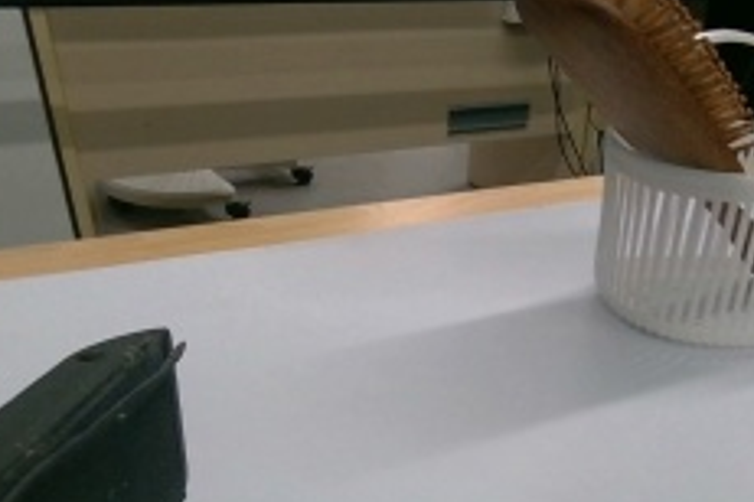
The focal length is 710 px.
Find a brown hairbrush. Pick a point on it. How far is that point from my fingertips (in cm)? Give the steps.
Where the fingertips would meet: pixel (495, 360), depth: about 11.4 cm
Brown hairbrush: pixel (615, 27), depth: about 26.3 cm
Forward = object depth - fingertip depth = 26.3 - 11.4 = 14.9 cm
Right of the fingertips: about 5.7 cm
Down from the fingertips: about -11.4 cm
Total distance = sqrt(forward^2 + right^2 + down^2) = sqrt(14.9^2 + 5.7^2 + (-11.4)^2) = 19.6 cm
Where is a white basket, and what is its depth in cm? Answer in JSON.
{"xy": [726, 246], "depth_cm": 33.2}
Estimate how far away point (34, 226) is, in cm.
133.5
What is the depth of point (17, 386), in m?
0.313
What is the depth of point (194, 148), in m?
1.429
